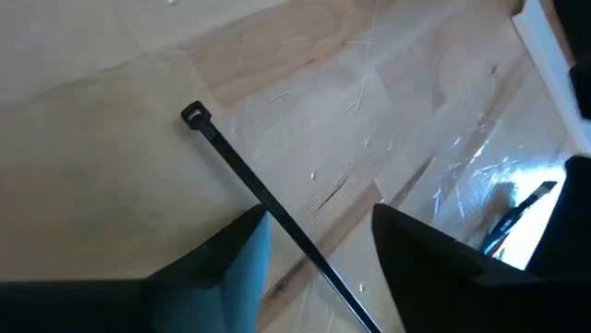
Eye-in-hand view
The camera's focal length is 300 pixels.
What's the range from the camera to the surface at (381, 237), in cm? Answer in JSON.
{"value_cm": 9.7}
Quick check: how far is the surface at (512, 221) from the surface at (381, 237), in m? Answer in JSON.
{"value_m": 0.155}
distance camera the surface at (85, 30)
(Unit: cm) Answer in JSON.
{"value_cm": 8.3}
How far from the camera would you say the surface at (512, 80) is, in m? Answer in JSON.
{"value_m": 0.225}
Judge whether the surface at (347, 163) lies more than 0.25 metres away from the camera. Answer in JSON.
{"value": false}
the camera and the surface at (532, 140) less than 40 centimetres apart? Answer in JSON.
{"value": true}
